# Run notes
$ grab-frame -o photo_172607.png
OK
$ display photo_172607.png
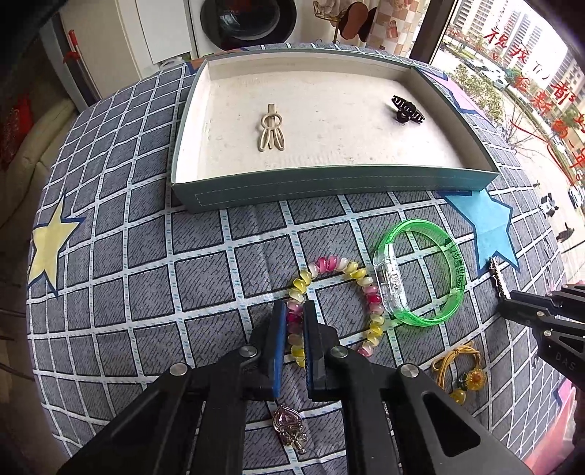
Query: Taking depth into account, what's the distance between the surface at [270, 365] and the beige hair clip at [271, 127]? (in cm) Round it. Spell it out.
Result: seventeen centimetres
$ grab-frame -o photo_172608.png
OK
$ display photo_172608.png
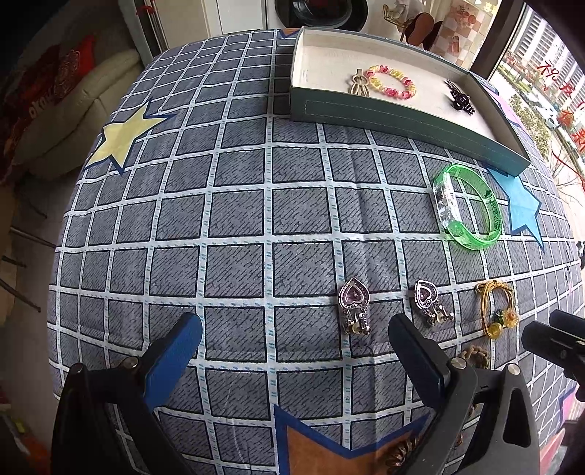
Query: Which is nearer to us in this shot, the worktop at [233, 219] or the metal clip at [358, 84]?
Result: the worktop
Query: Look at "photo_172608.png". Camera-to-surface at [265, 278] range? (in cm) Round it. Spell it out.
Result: thirteen centimetres
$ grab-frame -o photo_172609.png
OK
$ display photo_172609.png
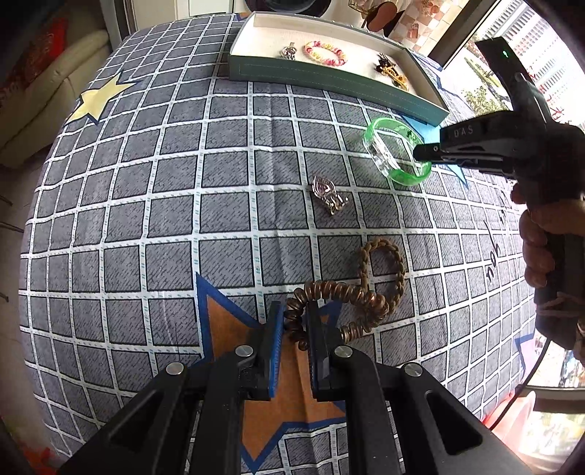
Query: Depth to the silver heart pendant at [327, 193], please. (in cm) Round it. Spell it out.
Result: seventeen centimetres
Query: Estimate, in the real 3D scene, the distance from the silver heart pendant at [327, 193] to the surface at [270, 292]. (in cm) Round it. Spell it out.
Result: nine centimetres
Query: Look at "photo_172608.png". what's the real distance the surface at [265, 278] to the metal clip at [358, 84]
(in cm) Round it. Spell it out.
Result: twenty-two centimetres
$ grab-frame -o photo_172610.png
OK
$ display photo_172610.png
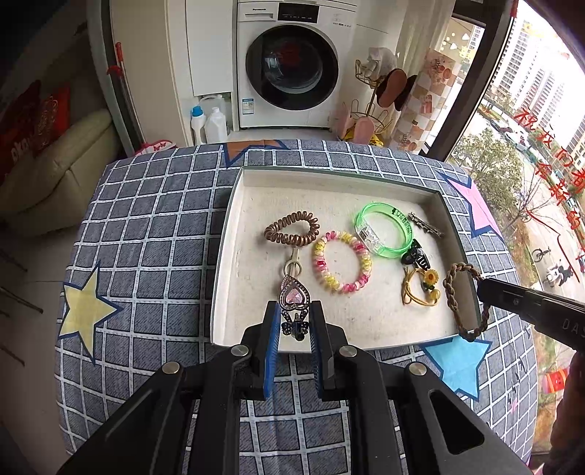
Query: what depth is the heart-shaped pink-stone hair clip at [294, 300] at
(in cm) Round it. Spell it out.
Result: thirteen centimetres
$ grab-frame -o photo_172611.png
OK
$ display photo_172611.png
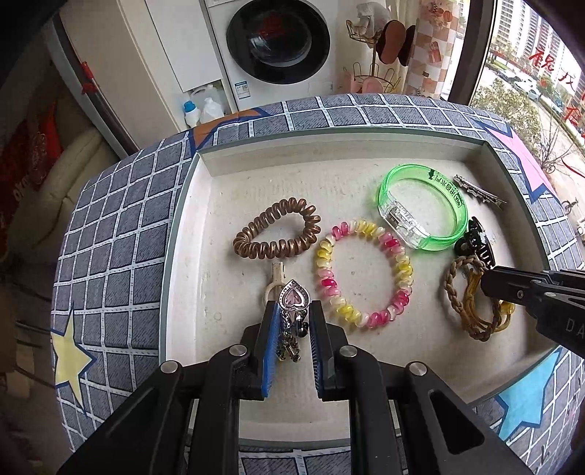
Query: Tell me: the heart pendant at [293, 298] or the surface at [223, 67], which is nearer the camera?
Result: the heart pendant at [293, 298]
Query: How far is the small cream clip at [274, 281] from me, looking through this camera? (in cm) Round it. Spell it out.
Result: fourteen centimetres
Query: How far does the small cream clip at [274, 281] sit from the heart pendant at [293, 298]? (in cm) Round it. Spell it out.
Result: two centimetres
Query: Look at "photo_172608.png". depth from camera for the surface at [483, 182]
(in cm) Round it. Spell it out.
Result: fourteen centimetres
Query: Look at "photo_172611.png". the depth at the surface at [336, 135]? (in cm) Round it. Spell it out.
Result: seventeen centimetres
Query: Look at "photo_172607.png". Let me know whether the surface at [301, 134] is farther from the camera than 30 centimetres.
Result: no
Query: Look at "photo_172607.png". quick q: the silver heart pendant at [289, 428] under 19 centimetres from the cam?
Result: yes
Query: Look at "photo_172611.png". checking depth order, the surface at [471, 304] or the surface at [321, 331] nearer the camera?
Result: the surface at [321, 331]
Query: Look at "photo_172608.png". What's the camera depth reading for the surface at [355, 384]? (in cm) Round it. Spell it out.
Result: eleven centimetres
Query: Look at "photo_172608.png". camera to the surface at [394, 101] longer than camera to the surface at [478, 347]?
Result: yes
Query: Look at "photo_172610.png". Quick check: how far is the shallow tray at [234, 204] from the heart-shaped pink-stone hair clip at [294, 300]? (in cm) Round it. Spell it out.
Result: sixteen centimetres
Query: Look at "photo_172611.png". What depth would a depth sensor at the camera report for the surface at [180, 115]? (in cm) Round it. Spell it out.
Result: eighty-six centimetres
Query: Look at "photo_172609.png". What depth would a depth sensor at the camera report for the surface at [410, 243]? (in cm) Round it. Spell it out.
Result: eighteen centimetres
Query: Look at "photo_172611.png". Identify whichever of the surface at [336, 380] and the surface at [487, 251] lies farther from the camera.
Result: the surface at [487, 251]
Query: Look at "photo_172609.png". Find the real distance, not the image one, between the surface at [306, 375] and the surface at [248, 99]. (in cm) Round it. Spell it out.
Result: twenty-five centimetres
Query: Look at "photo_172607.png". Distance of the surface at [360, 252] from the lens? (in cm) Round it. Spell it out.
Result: fourteen centimetres
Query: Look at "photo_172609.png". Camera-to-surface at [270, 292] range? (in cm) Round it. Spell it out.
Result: fifteen centimetres
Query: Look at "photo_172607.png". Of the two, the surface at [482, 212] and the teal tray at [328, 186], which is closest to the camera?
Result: the teal tray at [328, 186]
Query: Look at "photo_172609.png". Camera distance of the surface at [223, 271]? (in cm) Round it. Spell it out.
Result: fifteen centimetres
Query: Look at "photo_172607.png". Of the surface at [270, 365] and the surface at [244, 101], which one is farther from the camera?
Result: the surface at [244, 101]
